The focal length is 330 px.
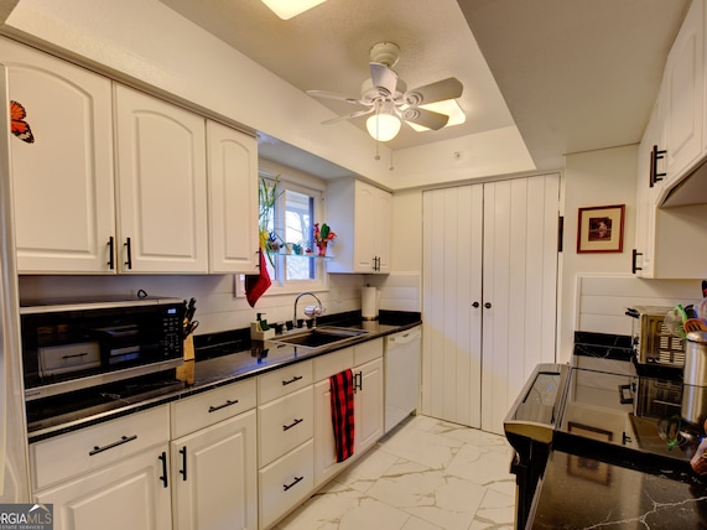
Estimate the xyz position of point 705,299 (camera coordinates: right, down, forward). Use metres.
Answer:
(1.59, 0.15, 1.41)

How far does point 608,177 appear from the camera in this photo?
2.15 meters

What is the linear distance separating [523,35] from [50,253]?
185 centimetres

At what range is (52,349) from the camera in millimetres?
1230

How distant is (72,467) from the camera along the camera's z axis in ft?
3.69

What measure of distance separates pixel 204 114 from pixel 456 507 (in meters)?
2.63

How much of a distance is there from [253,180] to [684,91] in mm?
1923

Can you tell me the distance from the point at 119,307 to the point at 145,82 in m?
0.96

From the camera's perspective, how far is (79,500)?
1145 mm

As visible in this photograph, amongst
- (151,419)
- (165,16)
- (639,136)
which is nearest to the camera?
(151,419)

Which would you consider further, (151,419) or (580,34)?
(151,419)

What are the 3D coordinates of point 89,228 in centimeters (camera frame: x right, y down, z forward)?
(-103, -14, 136)

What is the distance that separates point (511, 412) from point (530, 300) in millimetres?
1626

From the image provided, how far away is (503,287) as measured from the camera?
9.19 feet

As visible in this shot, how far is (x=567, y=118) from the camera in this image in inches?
67.5

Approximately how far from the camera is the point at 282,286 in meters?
2.64

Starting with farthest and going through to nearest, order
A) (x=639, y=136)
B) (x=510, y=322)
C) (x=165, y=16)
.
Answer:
(x=510, y=322)
(x=639, y=136)
(x=165, y=16)

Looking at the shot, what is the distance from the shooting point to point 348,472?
2342 millimetres

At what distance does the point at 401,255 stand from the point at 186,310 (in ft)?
6.84

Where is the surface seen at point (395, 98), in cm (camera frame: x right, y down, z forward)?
(24, -91, 180)

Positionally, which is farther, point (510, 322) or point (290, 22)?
point (510, 322)

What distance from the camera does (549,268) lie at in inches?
103

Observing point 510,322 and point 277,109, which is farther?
point 510,322
